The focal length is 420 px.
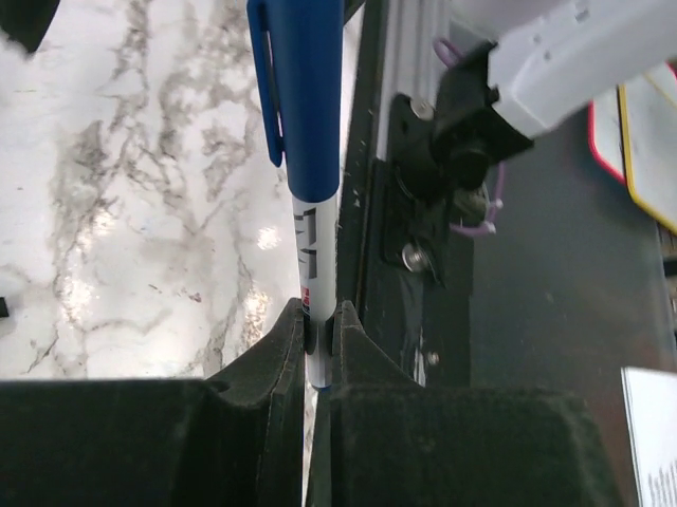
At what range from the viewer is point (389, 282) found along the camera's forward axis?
0.395 m

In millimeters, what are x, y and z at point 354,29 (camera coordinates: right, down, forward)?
(15, -261, 467)

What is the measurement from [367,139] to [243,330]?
0.236m

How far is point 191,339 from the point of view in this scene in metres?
0.302

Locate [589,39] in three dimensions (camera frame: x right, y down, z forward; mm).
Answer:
(152, -134, 250)

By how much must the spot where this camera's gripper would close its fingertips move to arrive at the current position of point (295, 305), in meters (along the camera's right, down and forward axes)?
(-0.009, -0.003, -0.014)

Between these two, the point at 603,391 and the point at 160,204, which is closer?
the point at 160,204

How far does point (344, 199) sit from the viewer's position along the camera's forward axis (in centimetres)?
39.8

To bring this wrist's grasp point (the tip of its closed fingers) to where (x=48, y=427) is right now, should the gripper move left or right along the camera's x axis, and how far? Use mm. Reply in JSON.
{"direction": "left", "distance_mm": 17}

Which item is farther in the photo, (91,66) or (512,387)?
(512,387)

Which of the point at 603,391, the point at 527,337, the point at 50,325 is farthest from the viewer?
the point at 603,391

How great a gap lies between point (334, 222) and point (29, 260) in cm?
26.8

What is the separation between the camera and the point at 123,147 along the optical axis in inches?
12.43

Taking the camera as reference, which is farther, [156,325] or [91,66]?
[91,66]

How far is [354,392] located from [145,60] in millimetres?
391

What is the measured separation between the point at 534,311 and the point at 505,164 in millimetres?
184

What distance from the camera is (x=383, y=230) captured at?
402 mm

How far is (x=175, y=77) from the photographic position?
0.350m

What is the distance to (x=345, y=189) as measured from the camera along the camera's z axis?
40.2 centimetres

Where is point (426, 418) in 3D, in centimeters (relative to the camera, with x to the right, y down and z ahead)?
(0.7, 1.3, 3.3)

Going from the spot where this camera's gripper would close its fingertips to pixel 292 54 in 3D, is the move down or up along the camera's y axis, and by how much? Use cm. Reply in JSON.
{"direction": "up", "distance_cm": 5.1}

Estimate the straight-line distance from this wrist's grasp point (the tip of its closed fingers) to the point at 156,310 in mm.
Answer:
195

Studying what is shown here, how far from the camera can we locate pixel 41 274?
271mm

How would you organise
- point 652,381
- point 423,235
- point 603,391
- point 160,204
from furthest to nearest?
1. point 652,381
2. point 603,391
3. point 423,235
4. point 160,204

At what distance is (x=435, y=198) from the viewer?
410 millimetres

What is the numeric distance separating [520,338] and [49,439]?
1.572ft

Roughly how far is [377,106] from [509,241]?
0.713 ft
